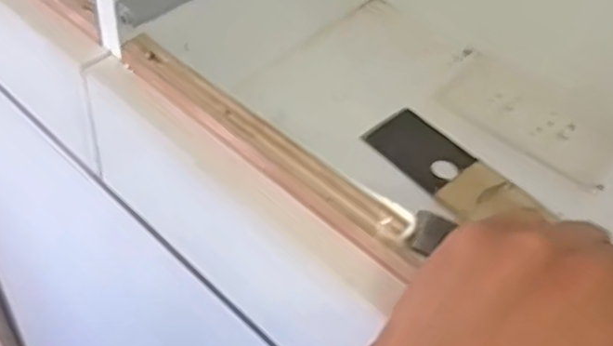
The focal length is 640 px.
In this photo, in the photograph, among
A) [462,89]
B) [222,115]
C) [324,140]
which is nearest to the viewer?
[222,115]

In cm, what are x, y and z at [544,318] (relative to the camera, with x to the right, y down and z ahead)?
(8.1, 4.9, 23.8)

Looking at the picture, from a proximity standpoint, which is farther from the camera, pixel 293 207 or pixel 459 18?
pixel 459 18

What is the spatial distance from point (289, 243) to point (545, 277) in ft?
0.373

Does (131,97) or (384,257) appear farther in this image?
(131,97)

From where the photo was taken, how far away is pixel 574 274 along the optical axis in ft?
0.798

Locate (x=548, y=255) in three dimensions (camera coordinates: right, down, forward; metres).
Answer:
(0.086, 0.029, 0.247)

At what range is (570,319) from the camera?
0.777 ft

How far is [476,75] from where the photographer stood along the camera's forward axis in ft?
1.710

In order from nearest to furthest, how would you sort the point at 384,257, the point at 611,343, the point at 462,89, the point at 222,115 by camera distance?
the point at 611,343 → the point at 384,257 → the point at 222,115 → the point at 462,89

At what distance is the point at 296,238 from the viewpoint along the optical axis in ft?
1.013

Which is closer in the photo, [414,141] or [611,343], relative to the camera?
[611,343]

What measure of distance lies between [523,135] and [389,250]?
0.775 ft

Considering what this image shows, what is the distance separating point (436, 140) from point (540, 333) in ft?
0.799

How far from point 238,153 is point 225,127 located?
0.016 meters

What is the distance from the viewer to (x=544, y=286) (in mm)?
243

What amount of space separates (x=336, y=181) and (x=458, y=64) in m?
0.263

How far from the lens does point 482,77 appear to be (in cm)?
52.0

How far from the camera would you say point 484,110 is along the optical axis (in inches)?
19.63

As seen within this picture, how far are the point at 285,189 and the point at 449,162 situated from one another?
0.177 metres

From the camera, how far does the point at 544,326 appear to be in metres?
0.237

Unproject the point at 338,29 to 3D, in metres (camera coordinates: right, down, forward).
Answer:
(0.026, -0.124, 0.545)

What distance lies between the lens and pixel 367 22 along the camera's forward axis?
55.7cm
